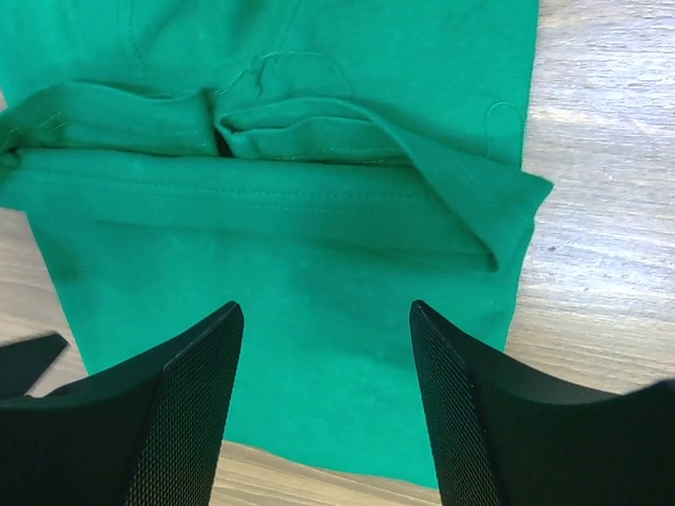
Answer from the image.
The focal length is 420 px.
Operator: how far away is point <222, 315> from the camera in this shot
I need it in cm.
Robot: ~12.9 cm
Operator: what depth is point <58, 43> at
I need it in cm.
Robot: ~18.3 cm
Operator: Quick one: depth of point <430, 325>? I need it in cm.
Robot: ~11.7 cm
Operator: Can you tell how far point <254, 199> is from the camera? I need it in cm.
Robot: ~15.8 cm
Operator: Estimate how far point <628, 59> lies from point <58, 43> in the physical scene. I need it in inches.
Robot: ~9.0 in
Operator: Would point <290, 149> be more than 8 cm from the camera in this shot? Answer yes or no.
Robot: yes
